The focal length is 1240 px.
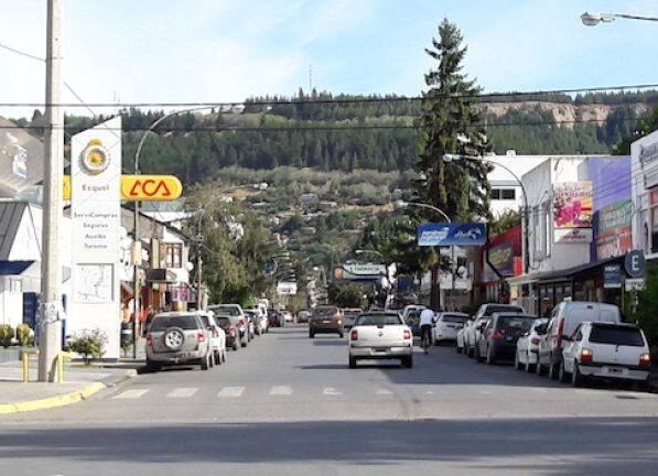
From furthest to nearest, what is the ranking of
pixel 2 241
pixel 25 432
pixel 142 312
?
pixel 142 312 > pixel 2 241 > pixel 25 432

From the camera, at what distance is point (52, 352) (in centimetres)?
3031

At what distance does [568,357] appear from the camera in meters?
31.4

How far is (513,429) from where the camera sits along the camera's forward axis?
752 inches

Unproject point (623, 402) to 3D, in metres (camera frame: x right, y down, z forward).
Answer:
(6.02, 3.37, 25.37)

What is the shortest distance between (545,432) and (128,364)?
24.6m

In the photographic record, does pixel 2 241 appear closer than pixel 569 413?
No

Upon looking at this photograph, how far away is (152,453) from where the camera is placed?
15818mm

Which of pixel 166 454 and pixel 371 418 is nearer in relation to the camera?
pixel 166 454

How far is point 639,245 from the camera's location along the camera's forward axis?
49187mm

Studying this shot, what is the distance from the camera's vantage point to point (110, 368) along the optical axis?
126 ft

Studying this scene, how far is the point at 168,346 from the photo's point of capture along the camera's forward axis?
1455 inches

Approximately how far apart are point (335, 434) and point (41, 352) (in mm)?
14018

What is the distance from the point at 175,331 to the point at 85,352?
11.9ft

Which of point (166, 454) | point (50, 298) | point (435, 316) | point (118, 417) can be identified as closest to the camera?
point (166, 454)

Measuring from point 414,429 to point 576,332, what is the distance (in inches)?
513

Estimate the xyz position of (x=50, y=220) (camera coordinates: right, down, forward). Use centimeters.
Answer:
(-684, -42, 3044)

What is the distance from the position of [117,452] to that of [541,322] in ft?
73.0

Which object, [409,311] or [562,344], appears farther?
[409,311]

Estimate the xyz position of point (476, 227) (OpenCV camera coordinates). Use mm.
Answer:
(9022, -640, 75751)

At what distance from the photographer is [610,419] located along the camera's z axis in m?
21.1

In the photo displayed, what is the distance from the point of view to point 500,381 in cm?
3231

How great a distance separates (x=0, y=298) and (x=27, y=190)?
41.1 ft
